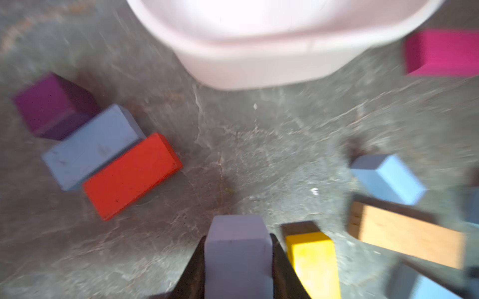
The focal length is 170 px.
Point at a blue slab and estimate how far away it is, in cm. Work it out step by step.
Location: (388, 180)
Endpoints: (371, 194), (404, 164)
Size in the image = √((404 - 371)² + (194 - 164)²) = 45 px
Real size ≈ 3.1 cm
Distance = focal length × real size / size in the image = 170 × 3.1 / 45 = 11.7 cm
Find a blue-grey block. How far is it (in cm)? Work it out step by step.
Location: (100, 140)
Endpoints: (79, 128), (105, 164)
Size in the image = √((105 - 79)² + (164 - 128)²) = 44 px
Real size ≈ 3.0 cm
Distance = focal length × real size / size in the image = 170 × 3.0 / 44 = 11.6 cm
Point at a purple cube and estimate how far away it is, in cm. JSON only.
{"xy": [55, 105], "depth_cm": 10.5}
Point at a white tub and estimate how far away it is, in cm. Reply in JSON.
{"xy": [320, 37], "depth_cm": 7.5}
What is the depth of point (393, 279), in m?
0.131
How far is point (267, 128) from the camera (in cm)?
13.8
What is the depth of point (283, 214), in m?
0.133
